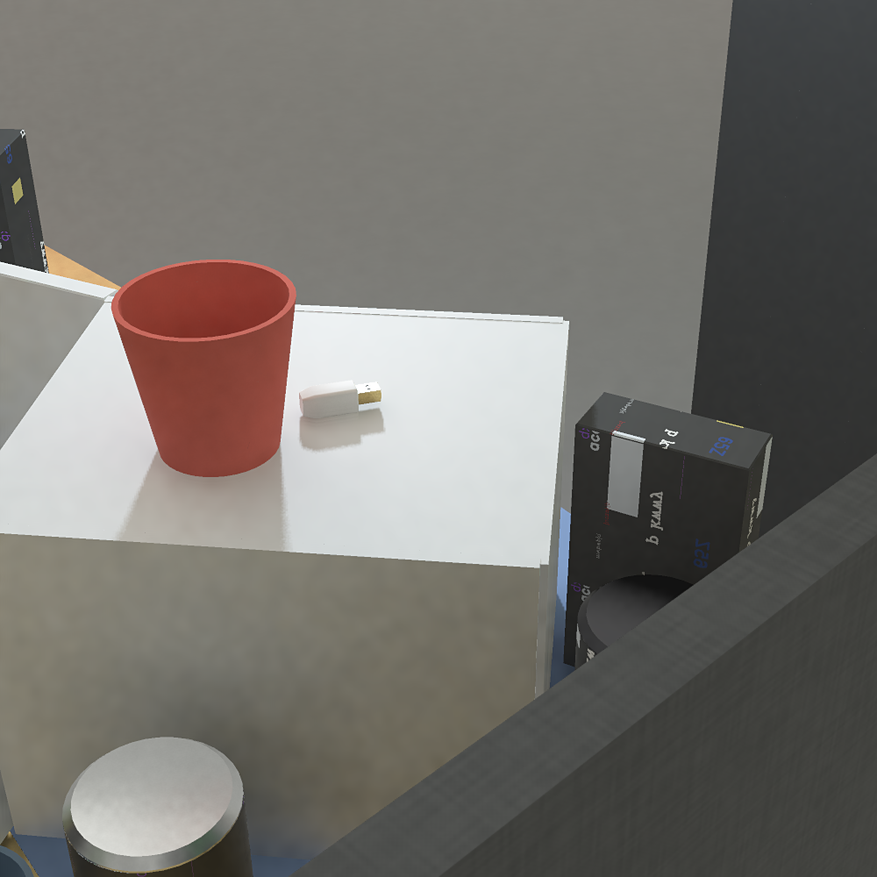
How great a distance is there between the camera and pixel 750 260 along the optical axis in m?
2.08

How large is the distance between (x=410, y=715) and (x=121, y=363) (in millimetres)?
244

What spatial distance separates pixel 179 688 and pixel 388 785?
10.8cm

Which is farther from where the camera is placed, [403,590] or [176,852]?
[403,590]

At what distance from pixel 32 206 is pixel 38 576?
1.490 feet

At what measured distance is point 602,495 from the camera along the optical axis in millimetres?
739

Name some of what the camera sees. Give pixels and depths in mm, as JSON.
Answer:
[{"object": "plug", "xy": [337, 398], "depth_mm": 678}]

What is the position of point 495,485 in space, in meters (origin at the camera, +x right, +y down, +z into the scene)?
(0.025, 0.021, 0.632)

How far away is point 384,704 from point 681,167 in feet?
11.18

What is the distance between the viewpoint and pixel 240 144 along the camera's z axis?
404.0 cm

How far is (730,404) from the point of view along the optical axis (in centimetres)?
221.3

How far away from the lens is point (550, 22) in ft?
16.62

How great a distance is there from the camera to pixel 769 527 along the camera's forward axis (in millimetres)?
2253

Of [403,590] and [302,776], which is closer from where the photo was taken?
[403,590]

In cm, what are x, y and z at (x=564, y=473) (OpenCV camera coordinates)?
(23.1, 6.4, 257.9)

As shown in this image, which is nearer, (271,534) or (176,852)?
(176,852)

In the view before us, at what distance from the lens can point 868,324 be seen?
1.97m

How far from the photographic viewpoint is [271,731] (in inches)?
25.50
